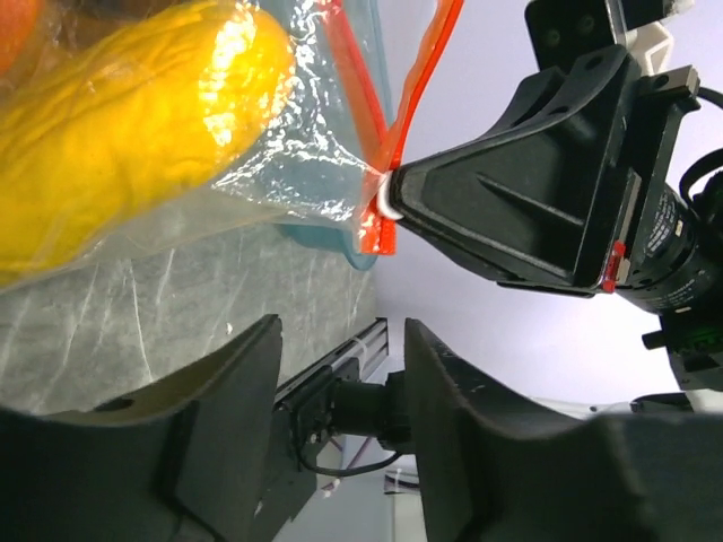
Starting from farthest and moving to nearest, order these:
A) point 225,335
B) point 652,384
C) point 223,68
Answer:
1. point 652,384
2. point 225,335
3. point 223,68

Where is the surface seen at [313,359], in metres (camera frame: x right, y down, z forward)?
(-0.054, 0.099, 0.511)

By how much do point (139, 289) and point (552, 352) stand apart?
0.665m

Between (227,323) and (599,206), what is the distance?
27.7 cm

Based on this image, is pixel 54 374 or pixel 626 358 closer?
pixel 54 374

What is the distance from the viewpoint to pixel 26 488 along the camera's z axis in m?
0.043

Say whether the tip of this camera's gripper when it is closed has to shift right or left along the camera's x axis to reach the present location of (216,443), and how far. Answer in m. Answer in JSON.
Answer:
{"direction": "left", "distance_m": 0.023}

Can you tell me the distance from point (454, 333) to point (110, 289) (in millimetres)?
626

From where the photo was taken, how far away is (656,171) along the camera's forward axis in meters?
0.171

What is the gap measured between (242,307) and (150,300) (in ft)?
0.338

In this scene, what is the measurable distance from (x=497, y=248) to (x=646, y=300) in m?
0.133

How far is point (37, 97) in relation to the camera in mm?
103

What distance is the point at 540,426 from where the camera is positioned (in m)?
0.064

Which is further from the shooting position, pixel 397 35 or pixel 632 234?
pixel 397 35

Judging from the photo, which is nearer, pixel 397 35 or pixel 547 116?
pixel 547 116

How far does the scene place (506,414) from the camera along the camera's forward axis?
72 millimetres

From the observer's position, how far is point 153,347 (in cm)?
27.6

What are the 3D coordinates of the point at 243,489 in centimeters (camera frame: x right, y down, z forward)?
(-2.9, 5.3, 10.8)

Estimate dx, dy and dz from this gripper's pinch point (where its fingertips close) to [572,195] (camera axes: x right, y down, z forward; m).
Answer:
(0.090, -0.049, 0.024)

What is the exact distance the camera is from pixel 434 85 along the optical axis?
0.729 metres

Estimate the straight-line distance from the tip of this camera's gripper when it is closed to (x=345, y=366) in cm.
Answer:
44.2

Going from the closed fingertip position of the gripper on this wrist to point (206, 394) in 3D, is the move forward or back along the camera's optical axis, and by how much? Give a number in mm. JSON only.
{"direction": "back", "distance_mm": 67}

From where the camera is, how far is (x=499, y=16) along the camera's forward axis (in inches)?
27.14

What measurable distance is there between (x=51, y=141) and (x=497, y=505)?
11.6cm

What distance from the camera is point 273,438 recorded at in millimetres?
407

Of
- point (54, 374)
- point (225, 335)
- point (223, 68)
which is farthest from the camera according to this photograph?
point (225, 335)

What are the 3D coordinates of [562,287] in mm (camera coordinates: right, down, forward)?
(78, 5, 170)
